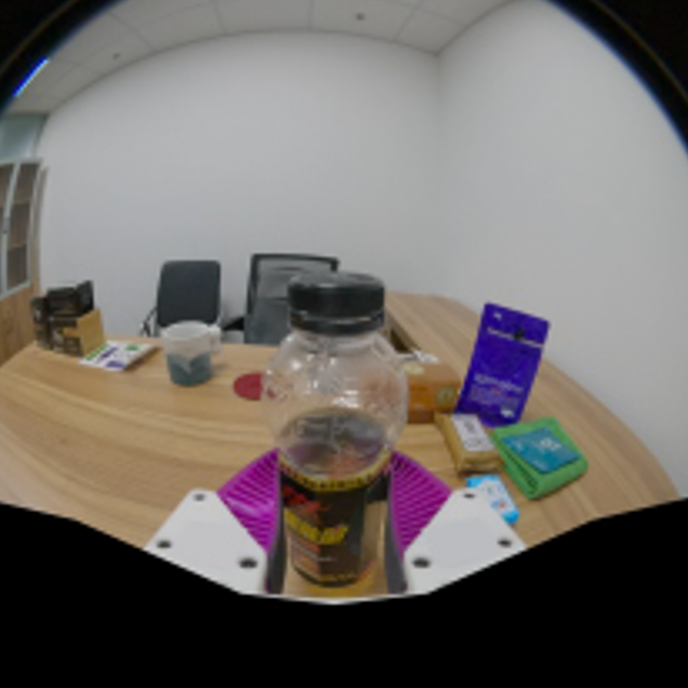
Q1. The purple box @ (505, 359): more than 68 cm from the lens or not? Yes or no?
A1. no

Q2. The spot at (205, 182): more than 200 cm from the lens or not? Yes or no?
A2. no

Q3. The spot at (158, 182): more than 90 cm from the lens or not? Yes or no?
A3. yes

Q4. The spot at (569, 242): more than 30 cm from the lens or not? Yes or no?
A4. yes

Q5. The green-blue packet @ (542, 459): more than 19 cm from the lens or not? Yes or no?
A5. yes

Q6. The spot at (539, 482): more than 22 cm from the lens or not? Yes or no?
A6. yes

